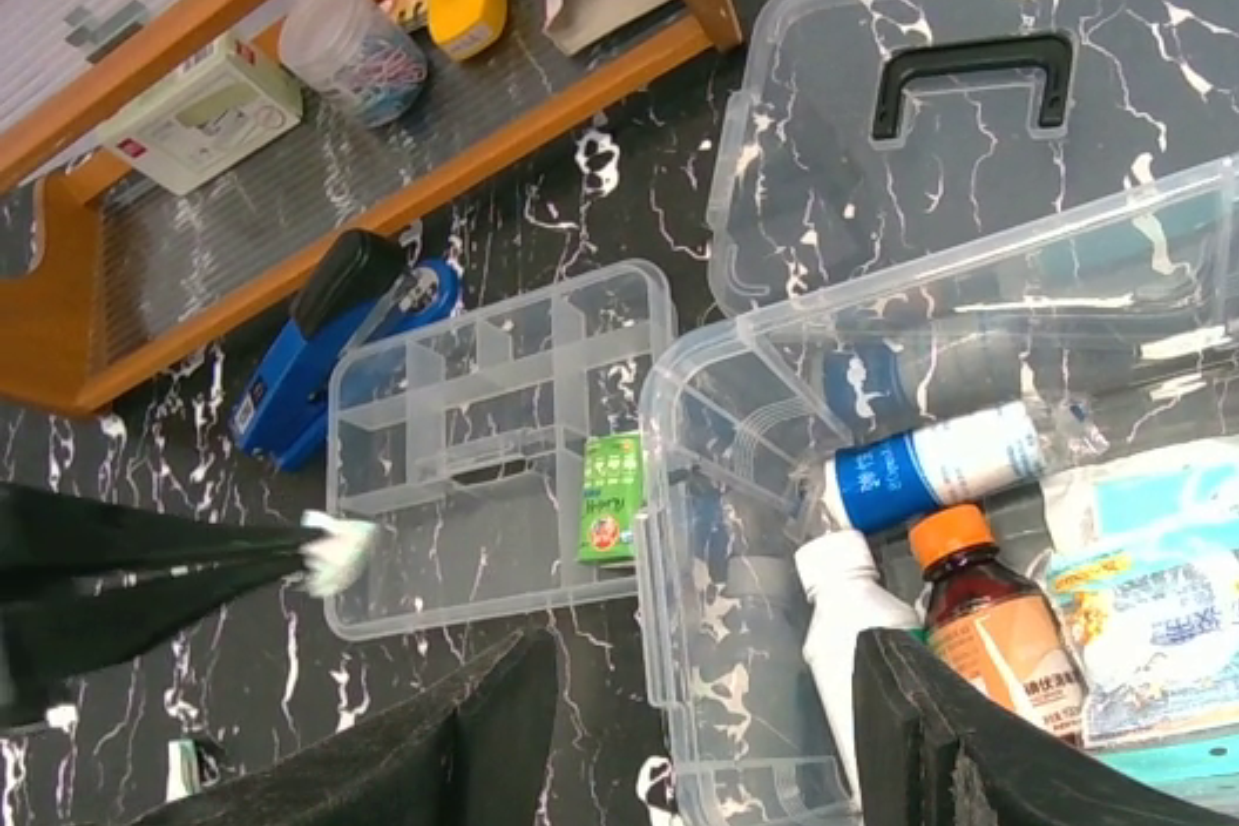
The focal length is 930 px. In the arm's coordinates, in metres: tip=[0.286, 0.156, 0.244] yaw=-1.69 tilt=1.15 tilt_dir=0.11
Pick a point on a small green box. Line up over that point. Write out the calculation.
Small green box: at (613, 456)
Going straight down, the gripper lands at: (989, 702)
Error right in the picture ≈ -0.153 m
Error up in the picture ≈ 0.110 m
Picture right, in the arm's axes = (cos(yaw), sin(yaw)) = (cos(-1.69), sin(-1.69)) = (-0.119, -0.993)
Picture up, in the arm's axes = (-sin(yaw), cos(yaw)) = (0.993, -0.119)
Move = error right × picture right + error up × picture up = -0.153 × (-0.119, -0.993) + 0.110 × (0.993, -0.119) = (0.127, 0.139) m
Target = tip + move = (0.286, 0.156) + (0.127, 0.139) = (0.413, 0.295) m
Distance to move = √(0.127² + 0.139²) = 0.188 m
Lined up before the move (within 0.02 m)? 0.188 ≥ 0.02, so no
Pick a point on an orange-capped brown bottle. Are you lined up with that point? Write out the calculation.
Orange-capped brown bottle: at (993, 632)
Going straight down, the gripper lands at: (989, 702)
Error right in the picture ≈ 0.012 m
Error up in the picture ≈ 0.021 m
Picture right, in the arm's axes = (cos(yaw), sin(yaw)) = (cos(-1.69), sin(-1.69)) = (-0.119, -0.993)
Picture up, in the arm's axes = (-sin(yaw), cos(yaw)) = (0.993, -0.119)
Move = error right × picture right + error up × picture up = 0.012 × (-0.119, -0.993) + 0.021 × (0.993, -0.119) = (0.019, -0.014) m
Target = tip + move = (0.286, 0.156) + (0.019, -0.014) = (0.305, 0.142) m
Distance to move = √(0.019² + (-0.014)²) = 0.024 m
Lined up (within 0.02 m)? 0.024 ≥ 0.02, so no
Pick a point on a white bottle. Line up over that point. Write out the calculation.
White bottle: at (836, 569)
Going straight down, the gripper lands at: (989, 702)
Error right in the picture ≈ -0.047 m
Error up in the picture ≈ 0.049 m
Picture right, in the arm's axes = (cos(yaw), sin(yaw)) = (cos(-1.69), sin(-1.69)) = (-0.119, -0.993)
Picture up, in the arm's axes = (-sin(yaw), cos(yaw)) = (0.993, -0.119)
Move = error right × picture right + error up × picture up = -0.047 × (-0.119, -0.993) + 0.049 × (0.993, -0.119) = (0.054, 0.041) m
Target = tip + move = (0.286, 0.156) + (0.054, 0.041) = (0.340, 0.197) m
Distance to move = √(0.054² + 0.041²) = 0.068 m
Lined up before the move (within 0.02 m)? 0.068 ≥ 0.02, so no
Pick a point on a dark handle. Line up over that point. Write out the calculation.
Dark handle: at (1045, 52)
Going straight down, the gripper lands at: (989, 702)
Error right in the picture ≈ 0.042 m
Error up in the picture ≈ 0.253 m
Picture right, in the arm's axes = (cos(yaw), sin(yaw)) = (cos(-1.69), sin(-1.69)) = (-0.119, -0.993)
Picture up, in the arm's axes = (-sin(yaw), cos(yaw)) = (0.993, -0.119)
Move = error right × picture right + error up × picture up = 0.042 × (-0.119, -0.993) + 0.253 × (0.993, -0.119) = (0.246, -0.072) m
Target = tip + move = (0.286, 0.156) + (0.246, -0.072) = (0.532, 0.084) m
Distance to move = √(0.246² + (-0.072)²) = 0.256 m
Lined up before the move (within 0.02 m)? 0.256 ≥ 0.02, so no
